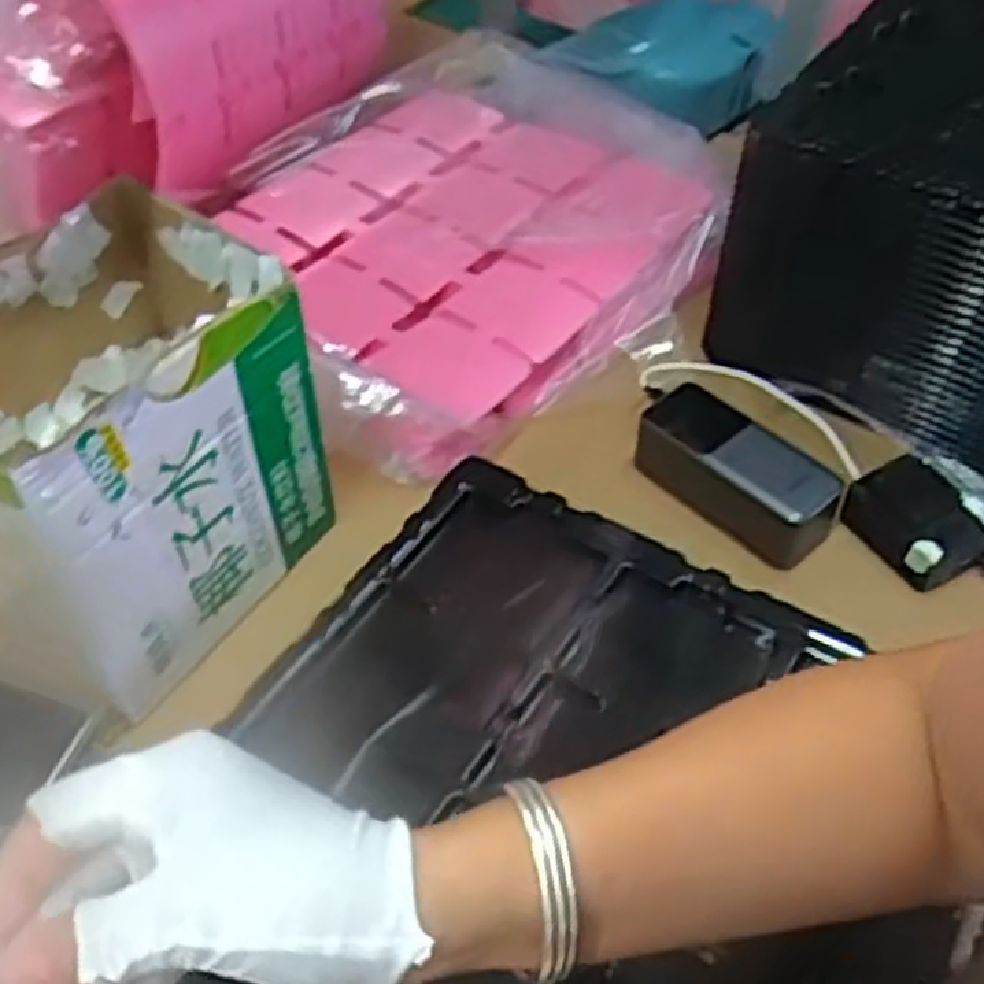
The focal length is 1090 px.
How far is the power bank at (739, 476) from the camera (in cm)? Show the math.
Opposite edges: (643, 412), (828, 534)
True size: about 14.5 cm
Size in pixels = sqrt((828 - 643)^2 + (534 - 412)^2) = 222 px
Depth = focal length * true size / size in pixels = 1090 * 14.5 / 222 = 71.2 cm
